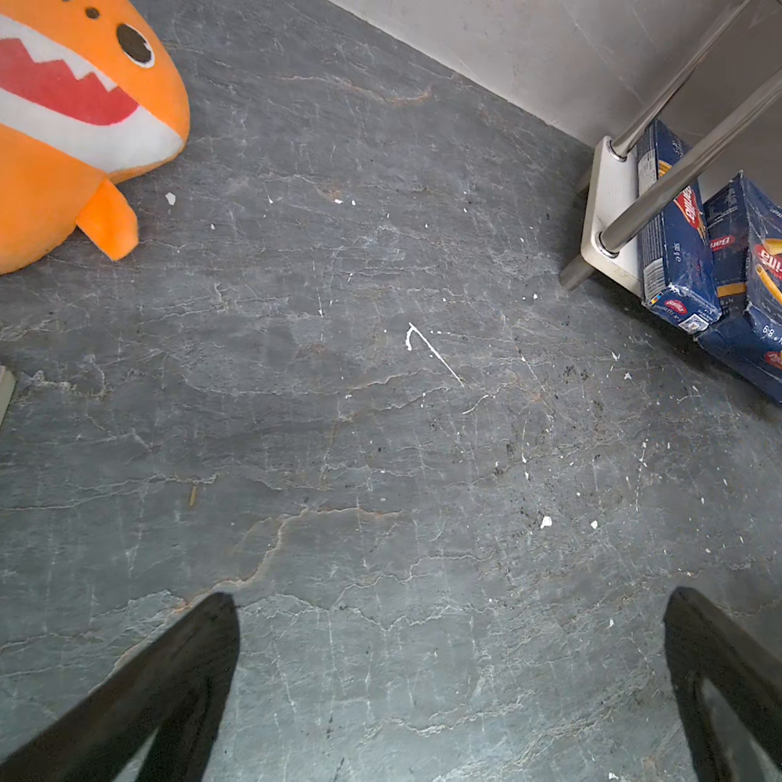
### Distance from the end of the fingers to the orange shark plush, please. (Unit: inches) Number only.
12.7

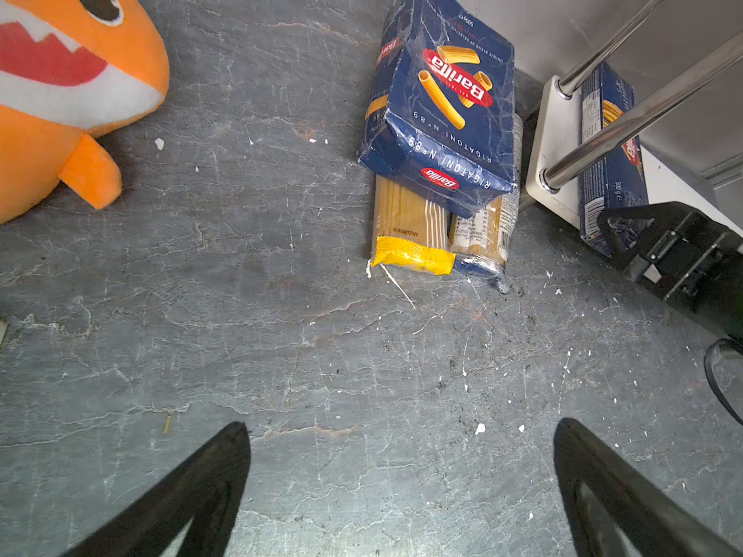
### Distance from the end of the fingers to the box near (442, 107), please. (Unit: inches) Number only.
10.7

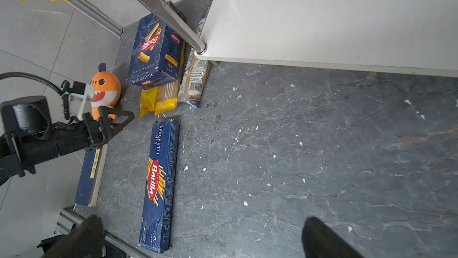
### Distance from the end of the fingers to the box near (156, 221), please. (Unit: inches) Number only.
15.9

